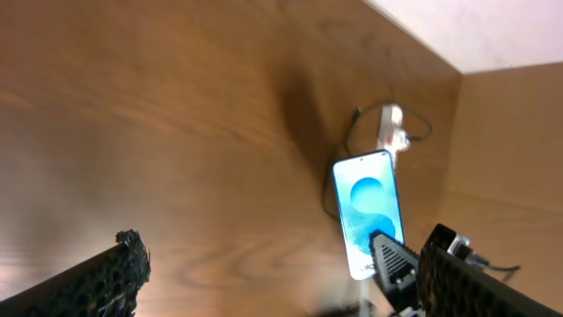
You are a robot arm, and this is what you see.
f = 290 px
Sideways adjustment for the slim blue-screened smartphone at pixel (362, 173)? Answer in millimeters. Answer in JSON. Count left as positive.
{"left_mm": -94}
